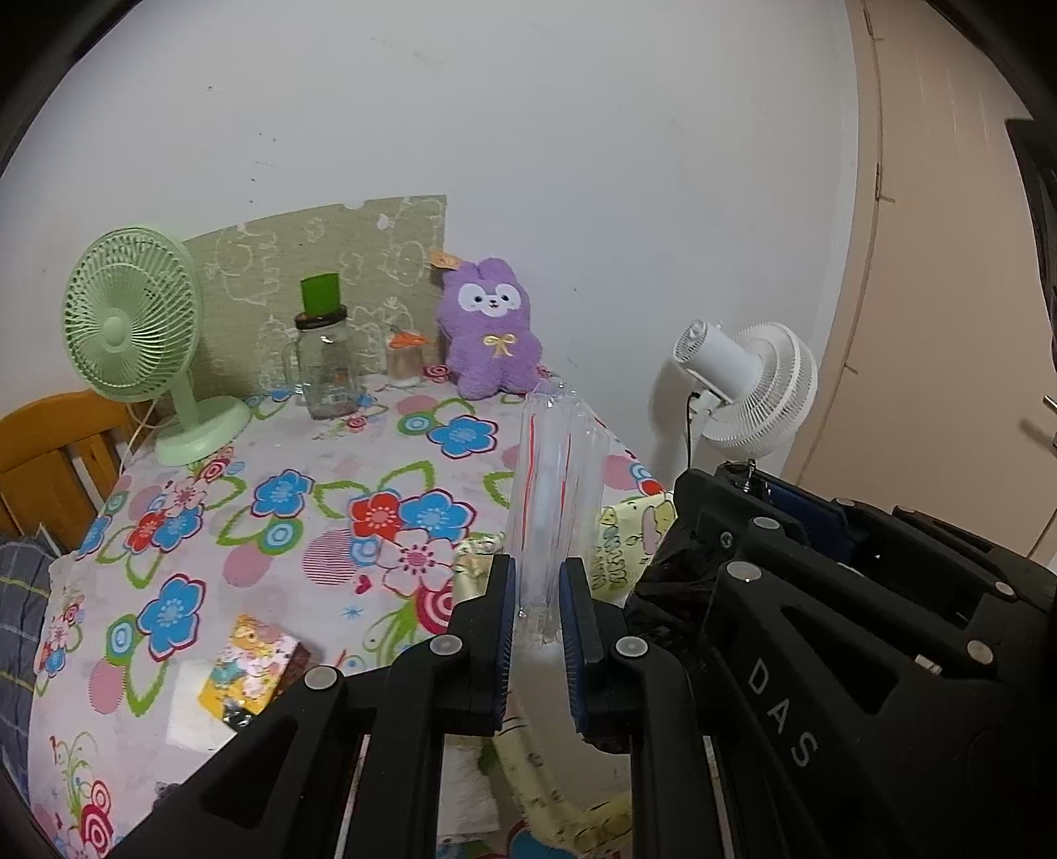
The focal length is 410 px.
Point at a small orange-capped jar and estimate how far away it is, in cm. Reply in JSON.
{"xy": [407, 354], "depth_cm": 55.1}
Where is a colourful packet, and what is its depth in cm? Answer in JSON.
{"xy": [248, 668], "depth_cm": 17.2}
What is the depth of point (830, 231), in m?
0.752
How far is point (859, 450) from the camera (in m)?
0.869
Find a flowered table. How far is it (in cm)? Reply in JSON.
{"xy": [265, 529], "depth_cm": 32.7}
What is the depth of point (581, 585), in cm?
10.3
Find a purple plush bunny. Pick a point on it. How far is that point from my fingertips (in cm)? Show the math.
Where the fingertips would meet: pixel (532, 567), depth ≈ 13.1 cm
Purple plush bunny: pixel (491, 331), depth ≈ 53.3 cm
Forward = object depth − fingertip depth = 53.3 − 13.1 = 40.2 cm
Right of the fingertips ≈ -5.6 cm
Down from the fingertips ≈ -21.3 cm
Straight-line distance = √(forward² + right² + down²) = √(40.2² + (-5.6)² + (-21.3)²) = 45.8 cm
